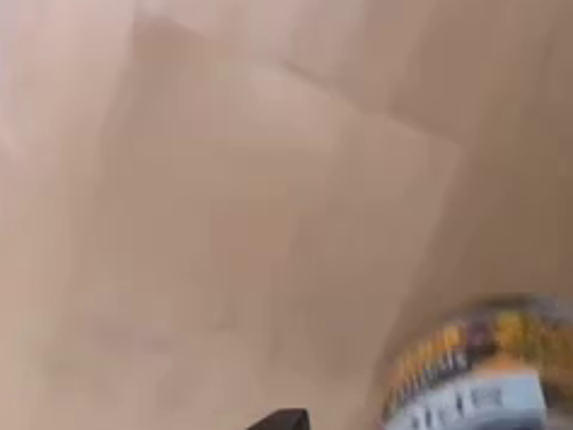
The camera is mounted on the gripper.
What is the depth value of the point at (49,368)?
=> 0.126m
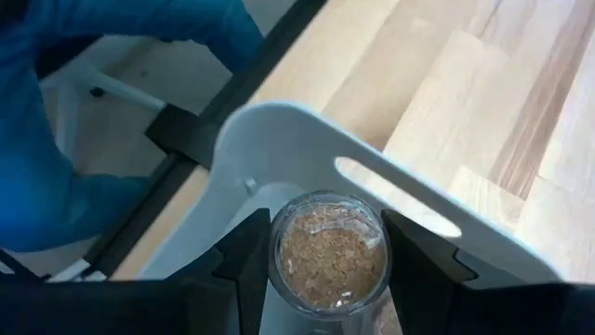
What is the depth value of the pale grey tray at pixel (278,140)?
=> 0.132m
